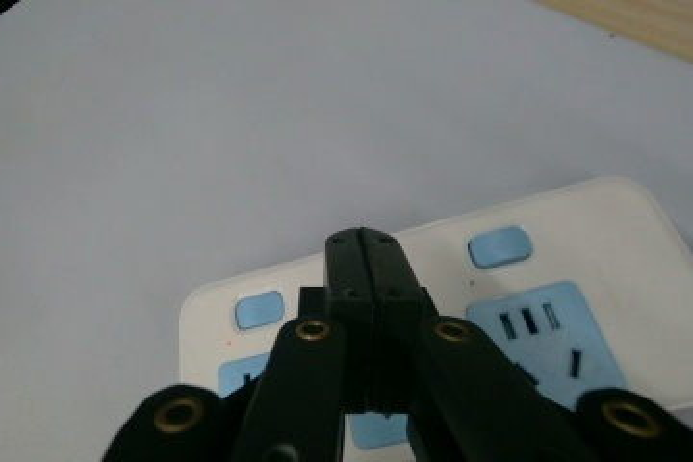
To move the power strip away from the middle of the image, do I slide it left or right? Format: JSON Answer: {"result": "right"}
I want a half-size crop that excludes the power strip. Which half do I discard, right or left? Format: JSON Answer: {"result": "right"}
